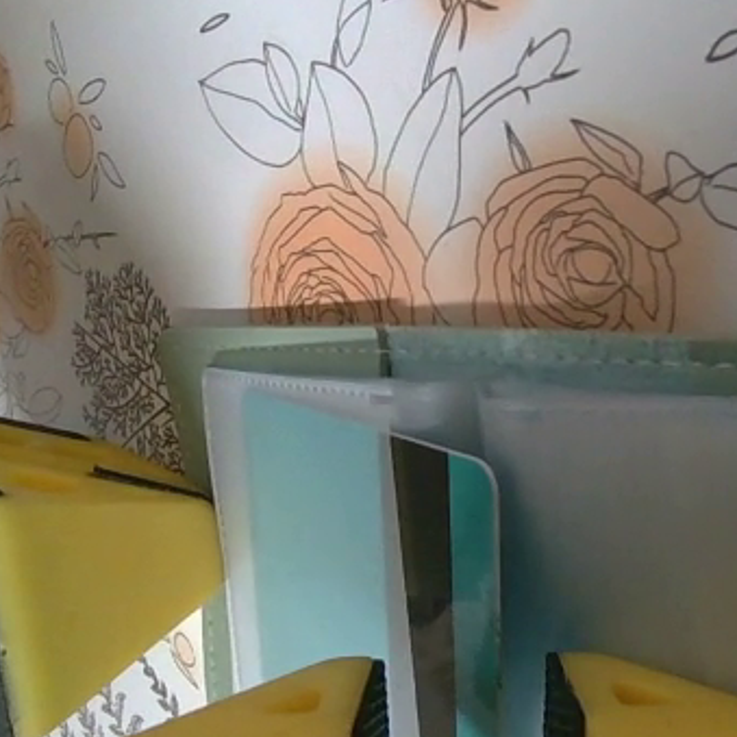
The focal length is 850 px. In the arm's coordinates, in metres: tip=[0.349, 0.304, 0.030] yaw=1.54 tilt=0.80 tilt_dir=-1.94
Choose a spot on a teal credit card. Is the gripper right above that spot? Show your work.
Teal credit card: at (470, 568)
Spot straight below the gripper: (477, 686)
Offset right in the picture ≈ -0.001 m
Offset up in the picture ≈ 0.014 m
Picture right, in the arm's axes = (cos(yaw), sin(yaw)) = (cos(1.54), sin(1.54)) = (0.031, 1.000)
Picture up, in the arm's axes = (-sin(yaw), cos(yaw)) = (-1.000, 0.031)
Move = offset right × picture right + offset up × picture up = -0.001 × (0.031, 1.000) + 0.014 × (-1.000, 0.031) = (-0.014, -0.001) m
New position = tip + move = (0.349, 0.304) + (-0.014, -0.001) = (0.335, 0.303) m
Length of the move = √((-0.014)² + (-0.001)²) = 0.014 m
Lined up (within 0.02 m)? 0.014 < 0.02, so yes
